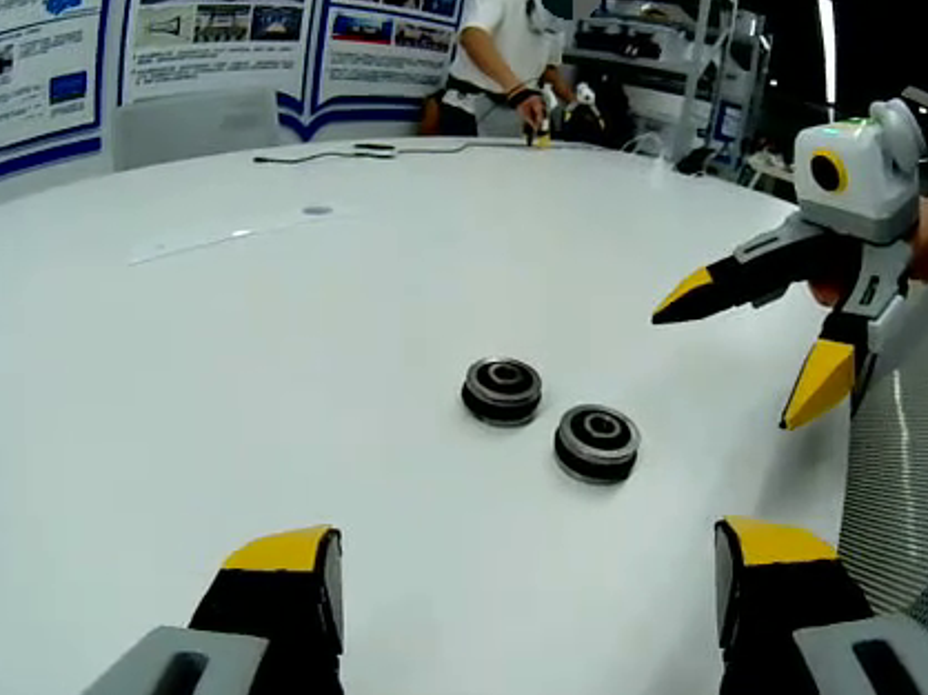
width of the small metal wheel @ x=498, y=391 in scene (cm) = 4
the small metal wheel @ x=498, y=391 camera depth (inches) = 10
